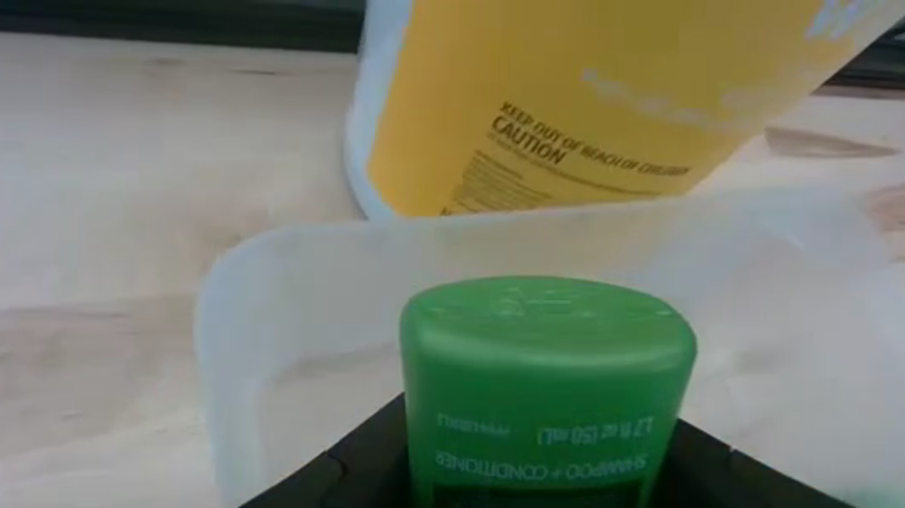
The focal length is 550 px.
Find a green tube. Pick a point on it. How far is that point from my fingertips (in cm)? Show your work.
Where the fingertips would meet: at (517, 404), depth ≈ 11.0 cm
Green tube: at (547, 360), depth ≈ 5.9 cm
Forward = object depth − fingertip depth = 5.9 − 11.0 = -5.1 cm
Right of the fingertips ≈ -0.1 cm
Down from the fingertips ≈ -1.4 cm
Straight-line distance = √(forward² + right² + down²) = √((-5.1)² + (-0.1)² + (-1.4)²) = 5.3 cm
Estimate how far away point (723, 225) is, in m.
0.241
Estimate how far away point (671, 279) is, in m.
0.217
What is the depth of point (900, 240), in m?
0.283
